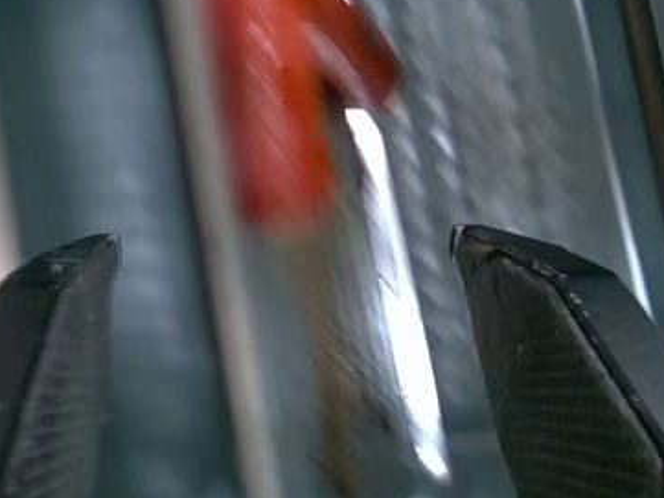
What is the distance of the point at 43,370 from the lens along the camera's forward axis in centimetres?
6.8

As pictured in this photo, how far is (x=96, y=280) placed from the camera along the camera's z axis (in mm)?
88

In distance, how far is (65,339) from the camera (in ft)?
0.244

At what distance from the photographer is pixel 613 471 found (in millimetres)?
70

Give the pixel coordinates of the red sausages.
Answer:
[276, 30]

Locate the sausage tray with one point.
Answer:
[469,120]

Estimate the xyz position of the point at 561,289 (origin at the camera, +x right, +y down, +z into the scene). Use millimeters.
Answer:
(24, 4, 80)

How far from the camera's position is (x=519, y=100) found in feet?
1.039

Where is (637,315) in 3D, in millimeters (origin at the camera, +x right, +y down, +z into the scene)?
(30, 6, 78)

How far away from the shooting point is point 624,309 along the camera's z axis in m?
0.078

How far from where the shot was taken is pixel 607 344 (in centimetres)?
7.4

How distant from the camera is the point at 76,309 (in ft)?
0.257
